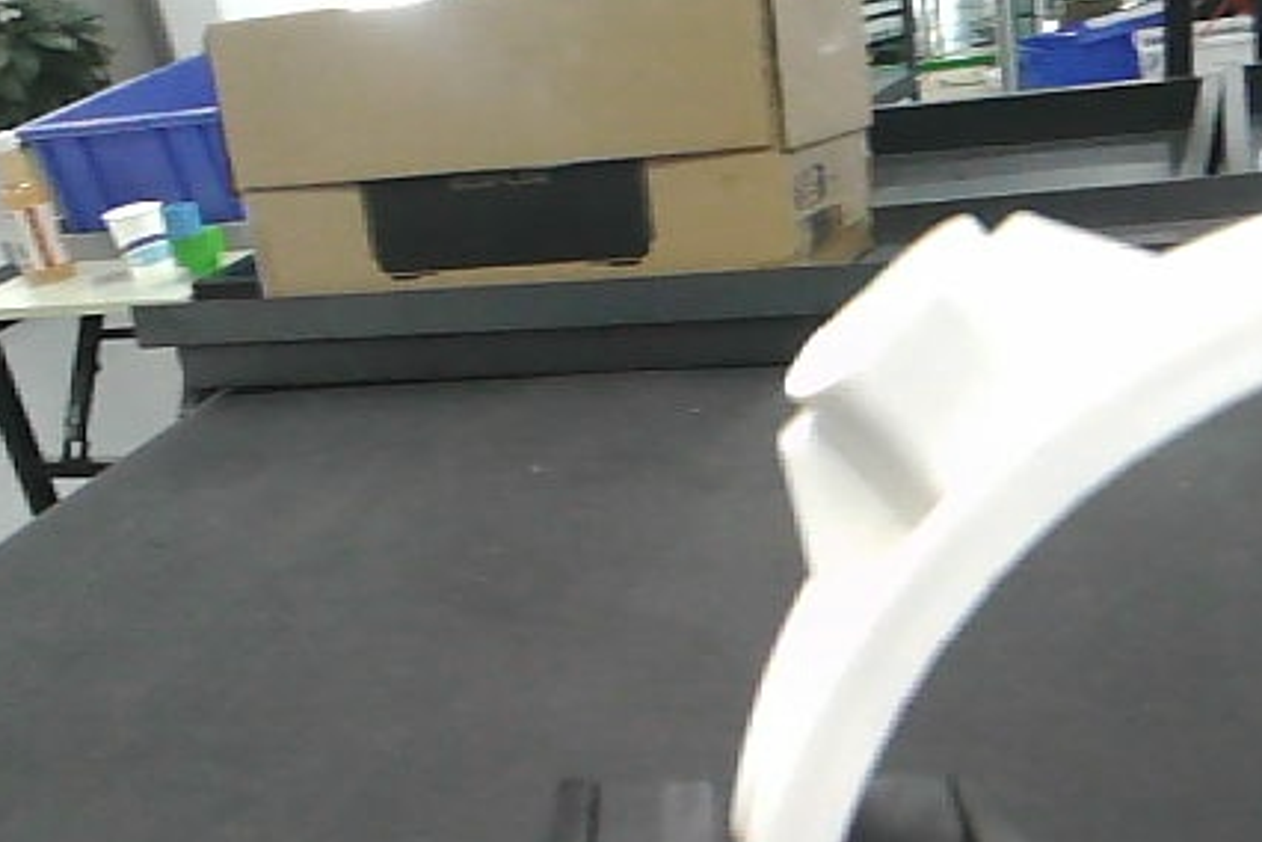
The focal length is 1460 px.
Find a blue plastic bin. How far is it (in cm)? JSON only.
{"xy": [140, 137], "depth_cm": 182.1}
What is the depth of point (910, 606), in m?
0.091
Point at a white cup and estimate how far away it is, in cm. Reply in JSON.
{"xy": [134, 223], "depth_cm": 178.0}
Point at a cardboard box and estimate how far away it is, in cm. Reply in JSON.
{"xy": [656, 120], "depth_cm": 105.8}
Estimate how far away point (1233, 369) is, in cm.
8.7
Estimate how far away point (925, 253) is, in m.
0.103
